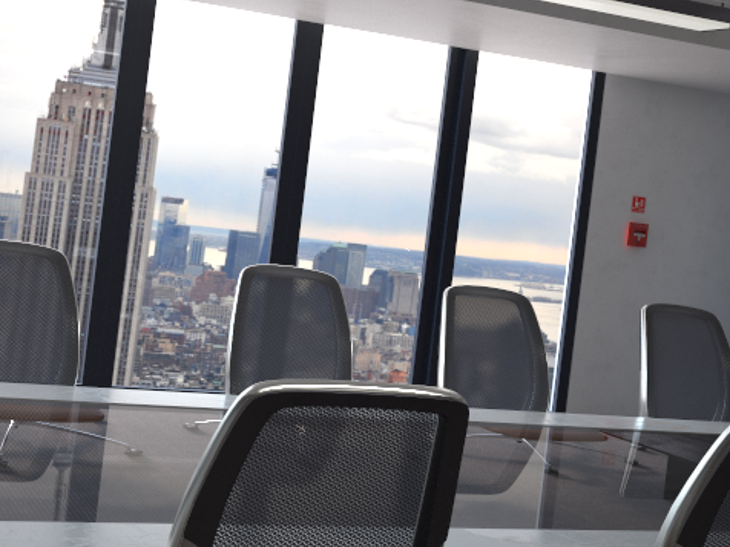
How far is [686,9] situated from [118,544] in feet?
15.1

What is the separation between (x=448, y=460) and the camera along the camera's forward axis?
2.22 meters

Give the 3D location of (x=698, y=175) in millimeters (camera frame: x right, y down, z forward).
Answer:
(2436, -726, 10171)

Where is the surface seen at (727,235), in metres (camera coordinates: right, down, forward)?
(2.68, -0.29, 10.34)

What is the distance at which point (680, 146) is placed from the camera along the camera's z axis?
33.0 feet

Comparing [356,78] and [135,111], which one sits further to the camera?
[356,78]

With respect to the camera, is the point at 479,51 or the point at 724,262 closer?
the point at 479,51

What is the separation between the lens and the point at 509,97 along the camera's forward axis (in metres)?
9.42

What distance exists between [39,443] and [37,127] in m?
4.99

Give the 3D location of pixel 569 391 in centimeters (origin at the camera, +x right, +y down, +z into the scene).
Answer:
(144, 83, 984)

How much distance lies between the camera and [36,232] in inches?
318

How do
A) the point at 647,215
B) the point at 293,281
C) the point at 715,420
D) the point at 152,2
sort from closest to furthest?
the point at 293,281 → the point at 715,420 → the point at 152,2 → the point at 647,215

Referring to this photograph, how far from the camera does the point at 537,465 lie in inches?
157

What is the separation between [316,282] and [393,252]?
4.08 metres

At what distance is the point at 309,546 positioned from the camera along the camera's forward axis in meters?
2.25

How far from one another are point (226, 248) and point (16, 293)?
418cm

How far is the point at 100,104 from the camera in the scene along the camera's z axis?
818cm

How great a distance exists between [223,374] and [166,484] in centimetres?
567

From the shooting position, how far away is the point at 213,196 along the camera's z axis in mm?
8581

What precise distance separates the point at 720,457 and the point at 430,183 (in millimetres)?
6853

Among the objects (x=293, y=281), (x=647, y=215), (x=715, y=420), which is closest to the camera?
(x=293, y=281)

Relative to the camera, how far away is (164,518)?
9.10ft

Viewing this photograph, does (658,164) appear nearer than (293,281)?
No
